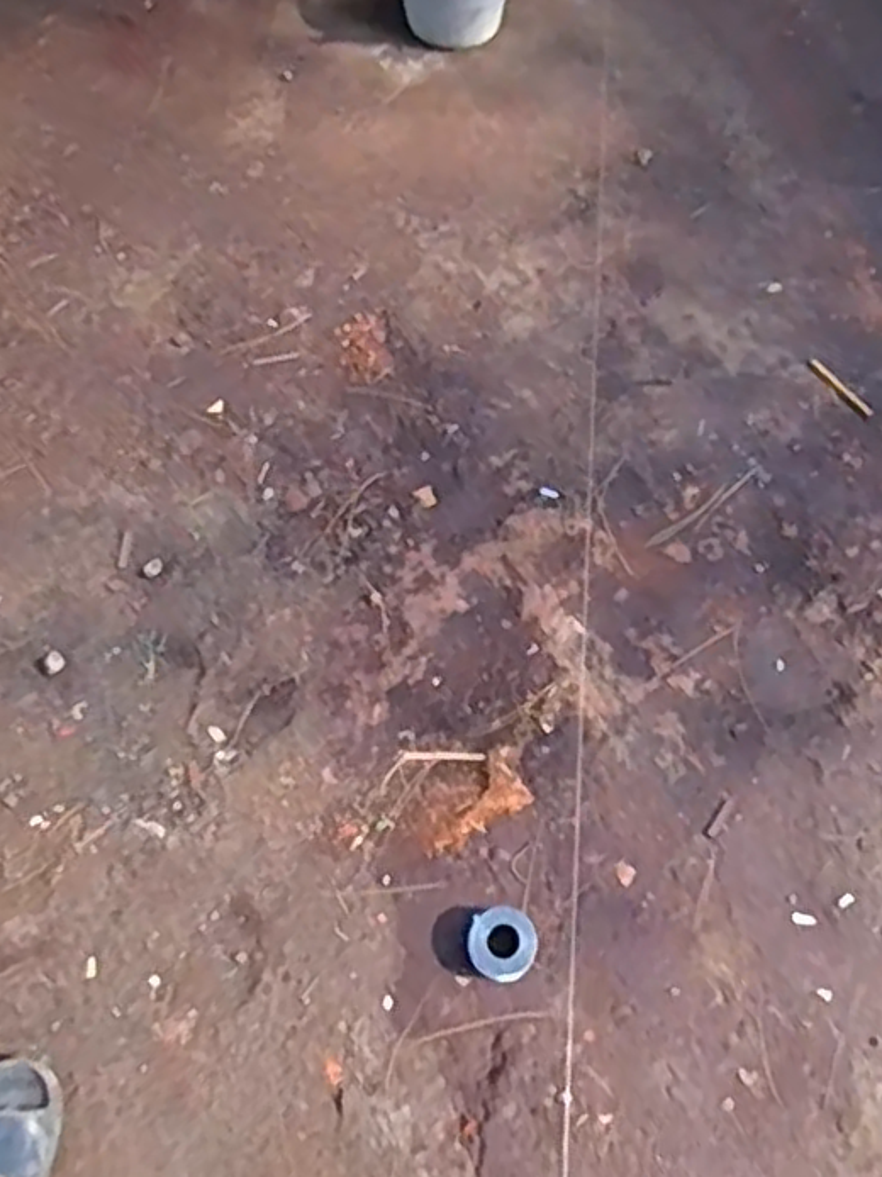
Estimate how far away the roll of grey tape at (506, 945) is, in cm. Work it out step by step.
Opposite edges: (502, 905), (502, 984)
Actual size ~ 10.1 cm
Size in the image = 984 - 905 = 79 px
Focal length ~ 1020 px
Depth = focal length * actual size / size in the image = 1020 * 10.1 / 79 = 130.4 cm
